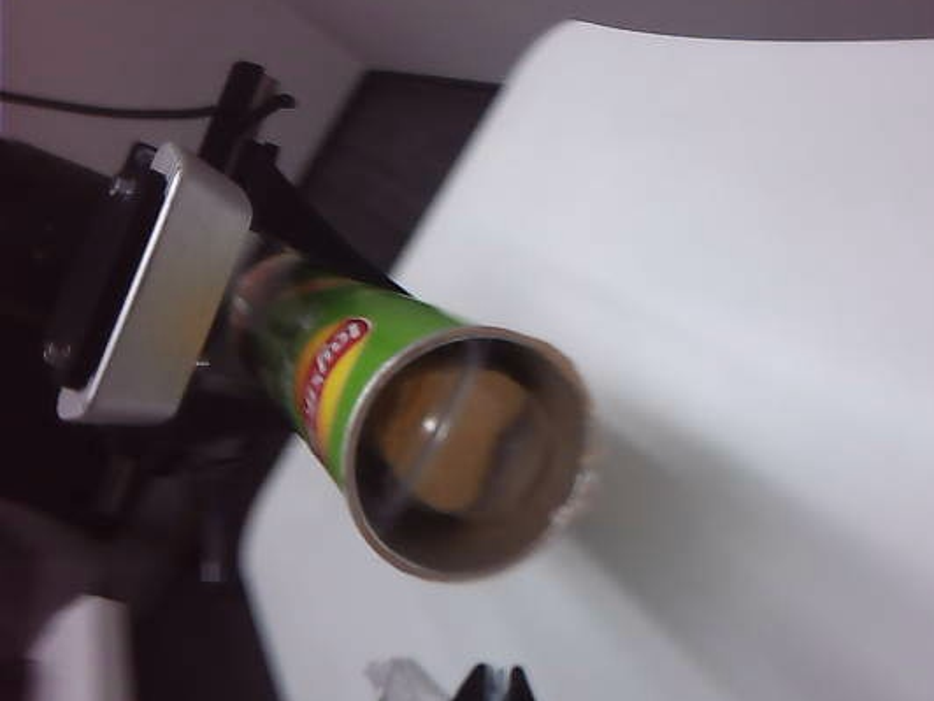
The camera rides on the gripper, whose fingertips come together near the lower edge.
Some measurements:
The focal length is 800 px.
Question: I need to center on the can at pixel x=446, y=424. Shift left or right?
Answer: left

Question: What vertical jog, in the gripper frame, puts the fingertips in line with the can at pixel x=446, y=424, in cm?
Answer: 5.0 down

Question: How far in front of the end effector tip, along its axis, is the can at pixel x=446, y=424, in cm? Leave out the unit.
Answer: 12.1

